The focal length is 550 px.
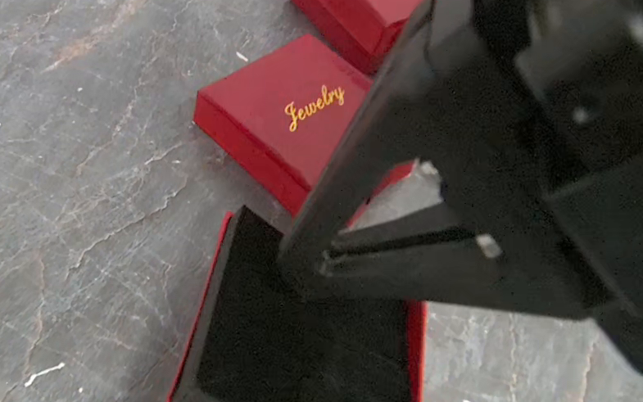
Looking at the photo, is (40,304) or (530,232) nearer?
(530,232)

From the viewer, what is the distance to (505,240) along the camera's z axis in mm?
131

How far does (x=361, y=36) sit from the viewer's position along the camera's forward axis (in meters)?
0.333

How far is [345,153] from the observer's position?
143mm

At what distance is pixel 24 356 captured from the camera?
18.2 centimetres

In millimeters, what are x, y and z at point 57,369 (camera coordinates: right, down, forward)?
(-97, 59, 184)

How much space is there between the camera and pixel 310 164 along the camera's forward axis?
10.17 inches

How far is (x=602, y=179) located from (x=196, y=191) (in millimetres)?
189

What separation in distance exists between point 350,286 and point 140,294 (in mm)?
93

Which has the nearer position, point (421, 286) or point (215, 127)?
point (421, 286)

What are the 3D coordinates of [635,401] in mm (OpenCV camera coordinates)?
(127, 80, 269)

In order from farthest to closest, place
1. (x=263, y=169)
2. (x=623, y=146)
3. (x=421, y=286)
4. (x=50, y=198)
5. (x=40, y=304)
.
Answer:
(x=263, y=169), (x=50, y=198), (x=40, y=304), (x=421, y=286), (x=623, y=146)

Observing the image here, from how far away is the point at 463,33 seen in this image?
114 mm

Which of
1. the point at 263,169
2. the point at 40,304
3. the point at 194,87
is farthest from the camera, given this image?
the point at 194,87

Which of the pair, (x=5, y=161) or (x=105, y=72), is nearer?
(x=5, y=161)

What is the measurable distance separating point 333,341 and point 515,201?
0.083m

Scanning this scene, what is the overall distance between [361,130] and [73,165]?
0.528 feet

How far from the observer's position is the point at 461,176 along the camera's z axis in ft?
0.409

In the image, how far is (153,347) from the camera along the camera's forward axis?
7.98 inches

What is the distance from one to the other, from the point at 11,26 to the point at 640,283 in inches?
11.89

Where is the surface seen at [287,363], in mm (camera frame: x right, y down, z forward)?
(-12, 48, 172)

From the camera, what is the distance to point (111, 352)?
195 millimetres

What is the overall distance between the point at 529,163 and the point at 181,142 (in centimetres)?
18.8
